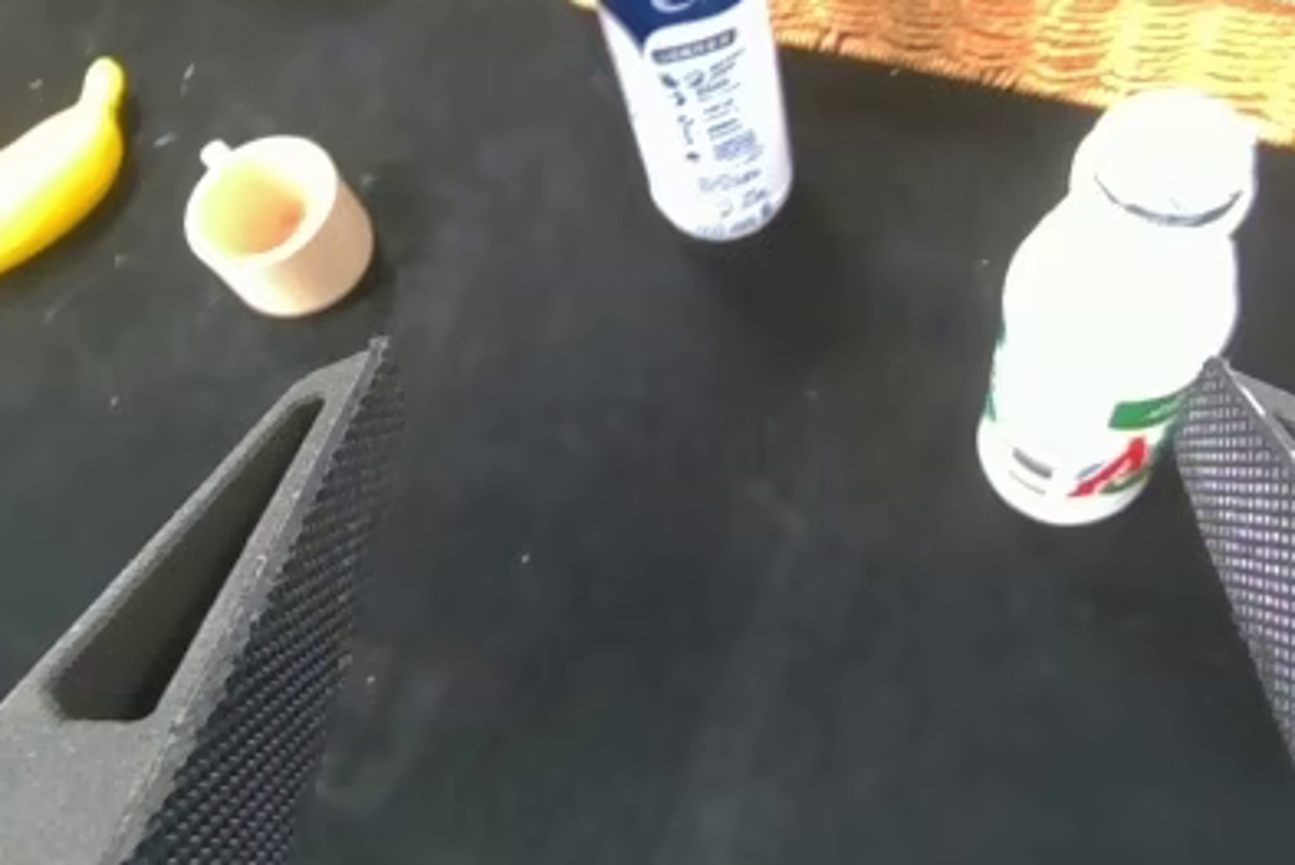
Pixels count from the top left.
Operator: Robot gripper fingers open to 20 millimetres: is the cap near (1168,146) narrow enough to fit between them?
1: No
2: Yes
Robot: 1: No
Operator: Which way must the cap near (1168,146) move to be centred horizontally in the photo, right or left?
1: right
2: left
Robot: 2: left
Operator: the move from the cap near (1168,146) to the white bottle near (1125,268) in camera left/right, up/down, forward/back?
1: 5 millimetres left, 22 millimetres down, 10 millimetres forward
2: 5 millimetres left, 22 millimetres up, 10 millimetres forward
Robot: 1: 5 millimetres left, 22 millimetres down, 10 millimetres forward
